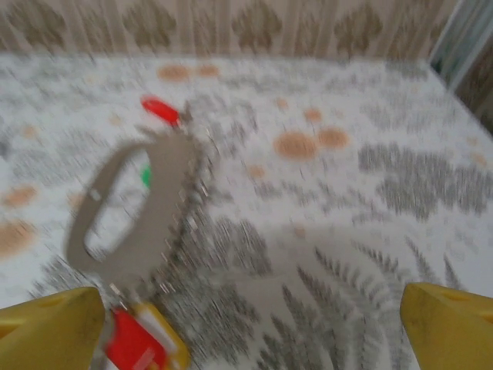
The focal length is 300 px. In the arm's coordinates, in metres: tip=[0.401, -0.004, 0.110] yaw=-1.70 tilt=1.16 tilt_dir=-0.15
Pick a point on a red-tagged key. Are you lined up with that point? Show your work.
Red-tagged key: at (151, 103)
Spot straight below the gripper: (243, 366)
Gap right in the image ≈ -0.096 m
Gap up in the image ≈ 0.235 m
Image right, in the arm's axes = (cos(yaw), sin(yaw)) = (cos(-1.70), sin(-1.70)) = (-0.129, -0.992)
Image up, in the arm's axes = (-sin(yaw), cos(yaw)) = (0.992, -0.129)
Move = gap right × image right + gap up × image up = -0.096 × (-0.129, -0.992) + 0.235 × (0.992, -0.129) = (0.246, 0.065) m
Target = tip + move = (0.401, -0.004) + (0.246, 0.065) = (0.647, 0.061) m
Distance to move = √(0.246² + 0.065²) = 0.254 m
Lined up (within 0.02 m)? 0.254 ≥ 0.02, so no
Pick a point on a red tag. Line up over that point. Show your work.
Red tag: at (134, 350)
Spot straight below the gripper: (243, 366)
Gap right in the image ≈ -0.061 m
Gap up in the image ≈ 0.007 m
Image right, in the arm's axes = (cos(yaw), sin(yaw)) = (cos(-1.70), sin(-1.70)) = (-0.129, -0.992)
Image up, in the arm's axes = (-sin(yaw), cos(yaw)) = (0.992, -0.129)
Move = gap right × image right + gap up × image up = -0.061 × (-0.129, -0.992) + 0.007 × (0.992, -0.129) = (0.015, 0.060) m
Target = tip + move = (0.401, -0.004) + (0.015, 0.060) = (0.416, 0.056) m
Distance to move = √(0.015² + 0.060²) = 0.062 m
Lined up already (within 0.02 m)? 0.062 ≥ 0.02, so no
